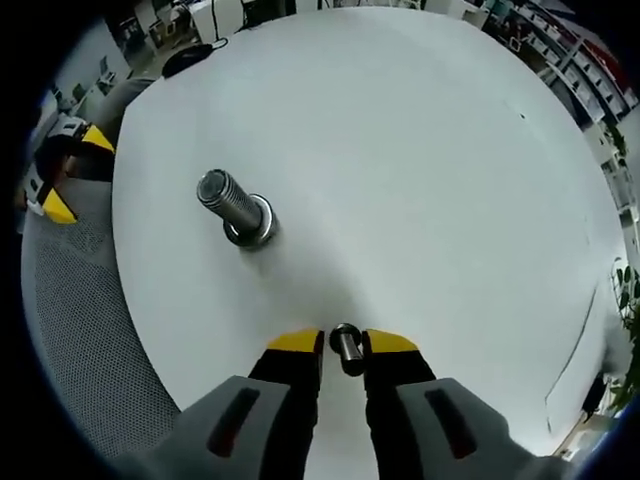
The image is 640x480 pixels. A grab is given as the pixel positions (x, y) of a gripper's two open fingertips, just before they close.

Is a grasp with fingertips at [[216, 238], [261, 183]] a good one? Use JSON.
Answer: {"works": true}

